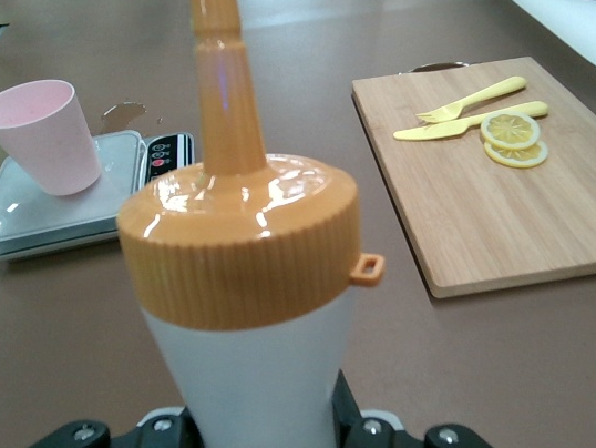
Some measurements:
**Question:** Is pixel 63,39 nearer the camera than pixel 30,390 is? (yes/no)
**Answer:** No

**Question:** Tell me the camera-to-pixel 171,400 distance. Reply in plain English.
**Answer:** Roughly 29.9 centimeters.

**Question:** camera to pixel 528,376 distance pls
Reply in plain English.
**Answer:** That's 28.3 centimeters.

